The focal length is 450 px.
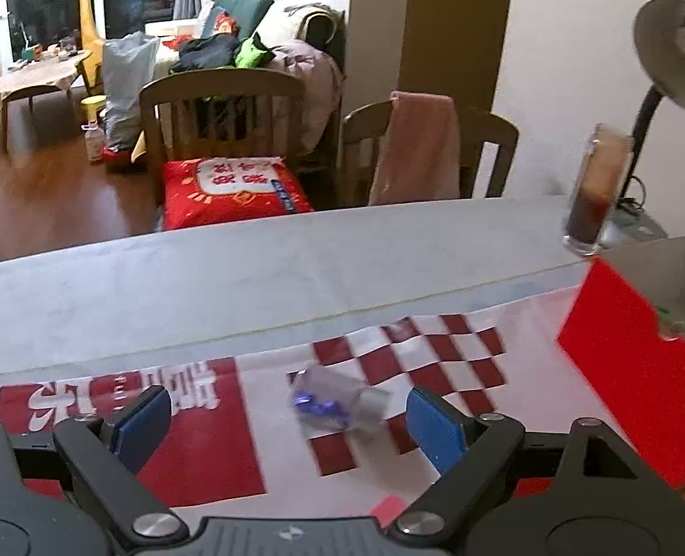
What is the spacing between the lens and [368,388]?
310 millimetres

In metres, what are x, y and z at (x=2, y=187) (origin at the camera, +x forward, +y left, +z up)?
(2.023, 1.937, 0.543)

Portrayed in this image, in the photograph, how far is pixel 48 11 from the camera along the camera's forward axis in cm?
304.8

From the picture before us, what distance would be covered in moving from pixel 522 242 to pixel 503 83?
2.353 feet

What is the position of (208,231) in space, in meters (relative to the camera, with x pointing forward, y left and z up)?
(0.512, 0.156, 0.056)

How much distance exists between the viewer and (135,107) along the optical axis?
2.02 meters

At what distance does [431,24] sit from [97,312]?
81.96 inches

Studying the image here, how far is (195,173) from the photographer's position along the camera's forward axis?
1.03 meters

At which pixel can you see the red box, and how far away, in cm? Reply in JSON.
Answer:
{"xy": [637, 360], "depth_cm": 32.2}

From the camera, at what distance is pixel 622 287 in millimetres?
335

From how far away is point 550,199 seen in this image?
2.286 feet

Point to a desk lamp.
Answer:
(679, 58)

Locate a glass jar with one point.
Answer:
(593,196)

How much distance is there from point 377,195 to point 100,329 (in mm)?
729

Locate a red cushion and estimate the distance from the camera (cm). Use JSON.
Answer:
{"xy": [234, 192], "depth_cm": 97.2}

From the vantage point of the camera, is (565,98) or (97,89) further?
(97,89)

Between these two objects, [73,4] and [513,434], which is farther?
[73,4]

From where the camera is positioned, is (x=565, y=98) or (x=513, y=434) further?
(x=565, y=98)

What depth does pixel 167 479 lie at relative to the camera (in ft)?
0.89

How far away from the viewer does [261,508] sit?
0.27 m

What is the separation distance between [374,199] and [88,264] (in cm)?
68.1
